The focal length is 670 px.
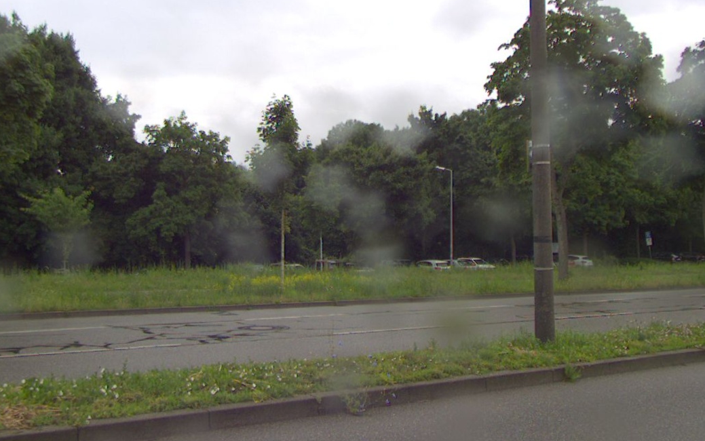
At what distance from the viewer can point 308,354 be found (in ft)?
22.9

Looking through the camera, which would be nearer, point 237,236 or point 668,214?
point 237,236

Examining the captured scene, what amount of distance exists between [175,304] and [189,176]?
24.5 m

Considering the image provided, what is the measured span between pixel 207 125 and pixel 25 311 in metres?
24.8

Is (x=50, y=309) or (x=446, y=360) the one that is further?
(x=50, y=309)

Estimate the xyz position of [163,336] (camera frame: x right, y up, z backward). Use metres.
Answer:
(-3.04, -1.78, -10.44)

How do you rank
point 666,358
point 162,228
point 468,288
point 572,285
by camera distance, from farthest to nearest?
point 162,228
point 572,285
point 468,288
point 666,358

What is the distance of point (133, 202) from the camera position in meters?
41.8

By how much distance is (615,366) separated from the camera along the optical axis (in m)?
8.06

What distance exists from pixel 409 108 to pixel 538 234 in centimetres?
5213

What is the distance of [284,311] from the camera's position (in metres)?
15.5

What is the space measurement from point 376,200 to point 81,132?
19.2 m

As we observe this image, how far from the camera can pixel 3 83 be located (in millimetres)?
15103

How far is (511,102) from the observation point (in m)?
31.3

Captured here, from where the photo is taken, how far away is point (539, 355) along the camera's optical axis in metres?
7.63

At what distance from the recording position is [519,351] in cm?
770

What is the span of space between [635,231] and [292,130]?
71.1 meters

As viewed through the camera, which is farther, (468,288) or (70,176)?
(70,176)

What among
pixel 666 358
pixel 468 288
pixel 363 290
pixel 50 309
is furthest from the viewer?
pixel 468 288

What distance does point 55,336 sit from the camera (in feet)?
33.6

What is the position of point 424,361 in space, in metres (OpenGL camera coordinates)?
(0.71, -1.37, -6.84)

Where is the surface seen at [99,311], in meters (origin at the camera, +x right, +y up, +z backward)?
(-6.22, -2.15, -15.79)

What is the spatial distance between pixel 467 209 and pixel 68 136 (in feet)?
108
